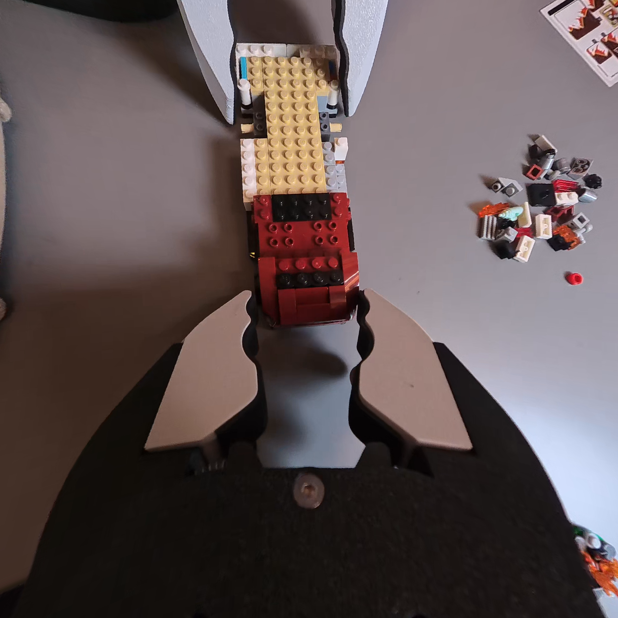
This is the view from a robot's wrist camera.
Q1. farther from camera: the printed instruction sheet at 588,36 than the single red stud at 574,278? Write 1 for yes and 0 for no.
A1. 1

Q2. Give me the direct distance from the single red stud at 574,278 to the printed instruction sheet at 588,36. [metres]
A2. 0.209 m

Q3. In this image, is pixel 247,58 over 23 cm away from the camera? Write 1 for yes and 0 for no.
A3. 0

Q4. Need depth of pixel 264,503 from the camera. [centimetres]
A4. 4.8 cm

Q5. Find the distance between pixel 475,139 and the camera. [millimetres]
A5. 188 mm

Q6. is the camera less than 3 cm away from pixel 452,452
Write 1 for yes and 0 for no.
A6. 0

